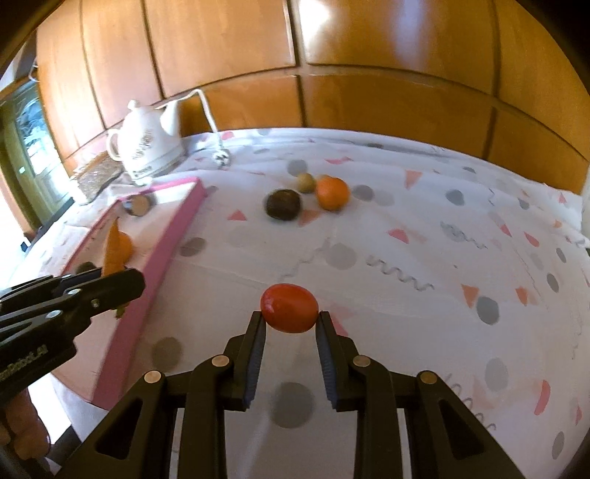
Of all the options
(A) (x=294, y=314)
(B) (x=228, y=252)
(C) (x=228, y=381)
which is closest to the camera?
(C) (x=228, y=381)

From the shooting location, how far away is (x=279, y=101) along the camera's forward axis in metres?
0.387

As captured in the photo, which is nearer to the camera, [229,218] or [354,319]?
[354,319]

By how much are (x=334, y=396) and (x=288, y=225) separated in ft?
0.642

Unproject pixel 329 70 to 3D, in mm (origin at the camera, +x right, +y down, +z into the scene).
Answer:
(74, -349, 312)

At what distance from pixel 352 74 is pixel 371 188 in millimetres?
245

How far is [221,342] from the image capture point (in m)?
0.158

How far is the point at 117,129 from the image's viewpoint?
0.360 metres

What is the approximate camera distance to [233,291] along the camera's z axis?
0.626 feet

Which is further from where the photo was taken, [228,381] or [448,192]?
[448,192]

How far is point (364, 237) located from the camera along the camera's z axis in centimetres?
22.4

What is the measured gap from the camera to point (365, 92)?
12.67 inches

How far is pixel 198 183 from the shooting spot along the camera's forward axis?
0.928 feet

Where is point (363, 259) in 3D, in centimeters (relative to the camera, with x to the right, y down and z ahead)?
(6.9, 0.2, 20.5)

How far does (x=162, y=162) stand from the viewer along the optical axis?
0.406 m

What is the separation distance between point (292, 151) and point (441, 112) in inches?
11.88

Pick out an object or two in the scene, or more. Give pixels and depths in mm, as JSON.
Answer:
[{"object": "smooth red tomato", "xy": [290, 308], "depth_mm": 111}]

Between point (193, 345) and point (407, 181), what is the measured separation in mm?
310
